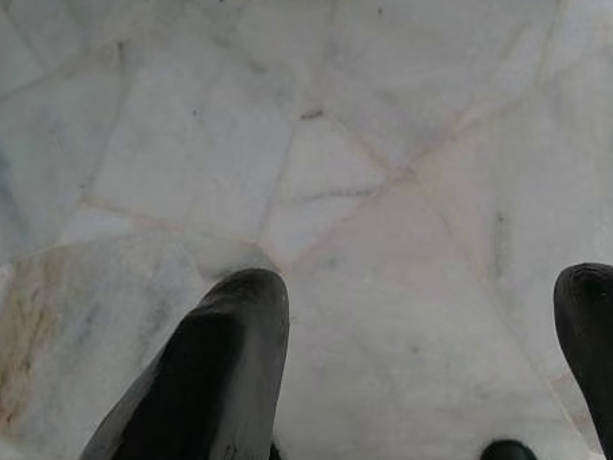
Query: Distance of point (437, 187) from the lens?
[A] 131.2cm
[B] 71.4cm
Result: B
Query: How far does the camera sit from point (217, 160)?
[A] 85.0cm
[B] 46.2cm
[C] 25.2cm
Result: A
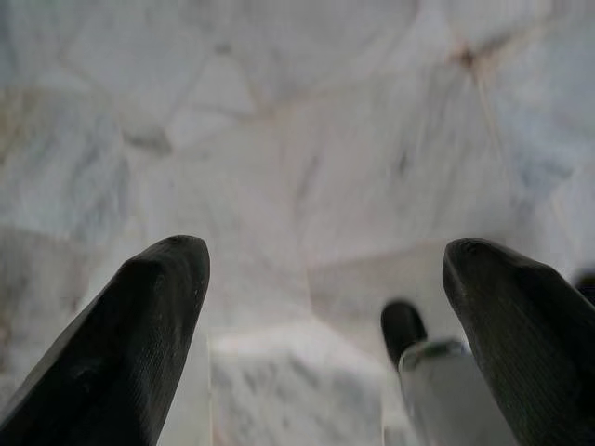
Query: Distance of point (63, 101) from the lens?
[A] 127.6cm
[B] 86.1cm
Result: B
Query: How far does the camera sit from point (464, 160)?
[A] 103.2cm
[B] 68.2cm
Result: B
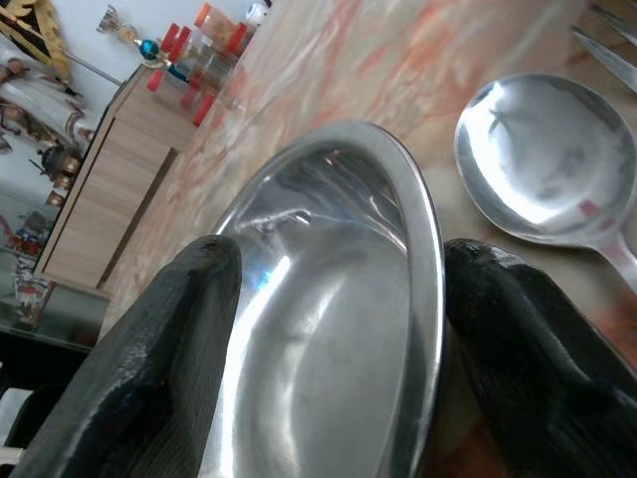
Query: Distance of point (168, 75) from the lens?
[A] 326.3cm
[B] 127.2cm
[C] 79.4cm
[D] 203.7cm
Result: B
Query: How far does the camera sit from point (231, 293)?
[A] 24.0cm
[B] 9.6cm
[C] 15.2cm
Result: B
